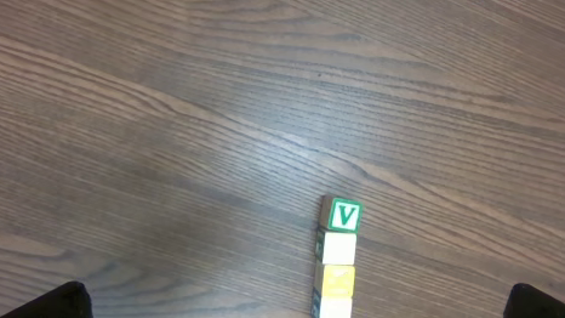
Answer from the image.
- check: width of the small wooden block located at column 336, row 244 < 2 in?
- Yes.
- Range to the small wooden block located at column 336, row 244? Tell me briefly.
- The small wooden block located at column 336, row 244 sits 365 mm from the camera.
